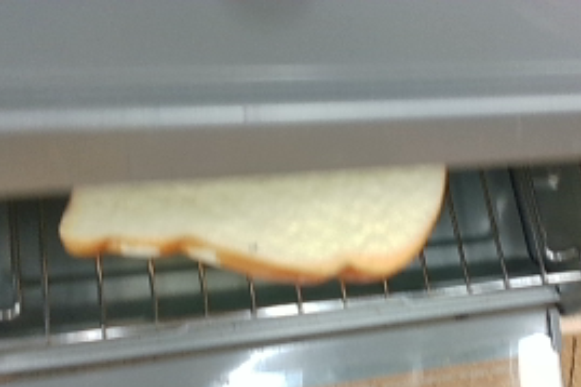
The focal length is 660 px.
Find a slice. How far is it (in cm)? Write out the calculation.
Location: (353, 223)
Opposite edges: (64, 243), (434, 220)
Apparent size = √((434 − 64)² + (243 − 220)²) = 371 px
Physical size ≈ 13.3 cm
Distance = focal length × physical size ÷ apparent size = 660 × 13.3 ÷ 371 = 23.7 cm
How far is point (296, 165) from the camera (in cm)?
16.8
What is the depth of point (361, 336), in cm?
32.0
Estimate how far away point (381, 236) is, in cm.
24.6
